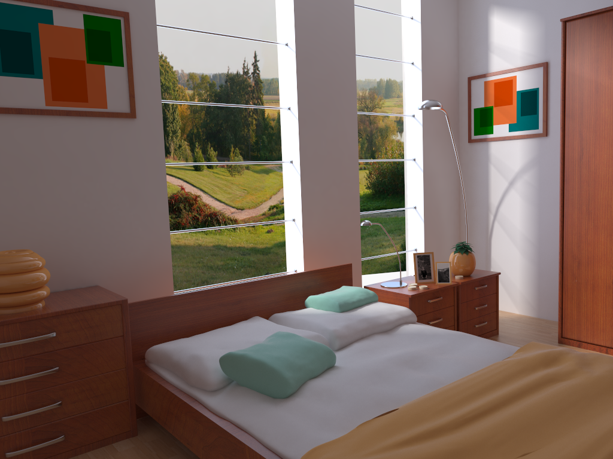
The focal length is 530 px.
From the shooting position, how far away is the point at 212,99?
17.0 feet

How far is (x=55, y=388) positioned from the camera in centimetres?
214

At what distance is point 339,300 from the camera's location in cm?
283

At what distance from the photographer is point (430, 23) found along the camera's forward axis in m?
4.03

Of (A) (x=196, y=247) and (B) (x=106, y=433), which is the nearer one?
(B) (x=106, y=433)

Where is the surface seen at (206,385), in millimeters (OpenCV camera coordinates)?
(-382, 601, 2037)

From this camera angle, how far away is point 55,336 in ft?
6.96

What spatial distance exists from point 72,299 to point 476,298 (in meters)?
2.38

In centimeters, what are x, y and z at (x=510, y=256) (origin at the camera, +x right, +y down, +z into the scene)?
(157, 20, 408)

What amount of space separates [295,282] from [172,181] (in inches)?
96.0

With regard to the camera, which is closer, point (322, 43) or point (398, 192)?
point (322, 43)

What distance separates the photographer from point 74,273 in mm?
2541

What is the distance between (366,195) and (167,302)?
373 centimetres

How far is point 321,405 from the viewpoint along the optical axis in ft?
6.16

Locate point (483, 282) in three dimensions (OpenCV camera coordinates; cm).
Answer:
(115, 34, 345)

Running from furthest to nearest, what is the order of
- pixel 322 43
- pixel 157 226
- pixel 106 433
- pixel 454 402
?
pixel 322 43 → pixel 157 226 → pixel 106 433 → pixel 454 402

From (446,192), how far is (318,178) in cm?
134

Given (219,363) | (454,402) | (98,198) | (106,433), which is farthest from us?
(98,198)

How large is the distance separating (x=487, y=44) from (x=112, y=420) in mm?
3622

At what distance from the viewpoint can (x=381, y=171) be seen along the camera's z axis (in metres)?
5.99

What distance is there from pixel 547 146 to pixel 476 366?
87.7 inches

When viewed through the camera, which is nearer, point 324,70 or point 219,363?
point 219,363

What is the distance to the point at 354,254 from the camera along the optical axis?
3678 mm
